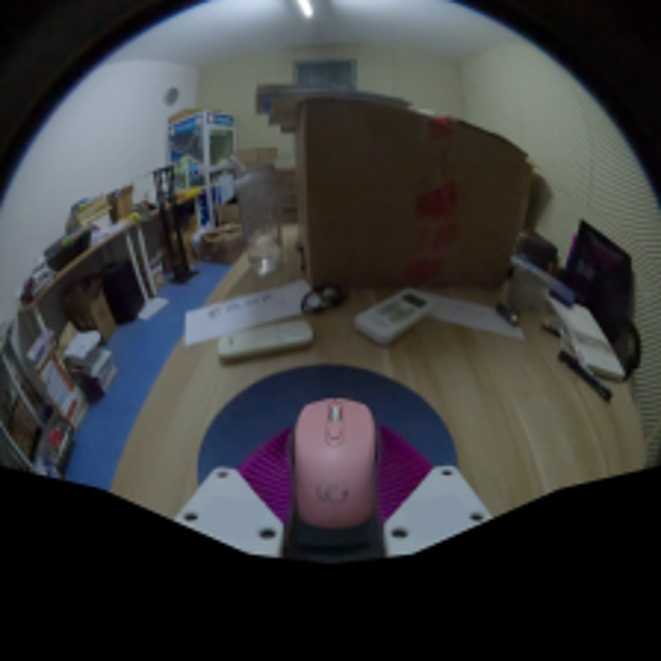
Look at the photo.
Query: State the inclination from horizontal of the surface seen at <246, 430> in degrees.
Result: 2
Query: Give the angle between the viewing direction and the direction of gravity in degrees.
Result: 52
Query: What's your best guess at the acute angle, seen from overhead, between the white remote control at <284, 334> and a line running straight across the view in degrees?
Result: 15
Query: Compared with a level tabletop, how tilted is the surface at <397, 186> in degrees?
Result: 90
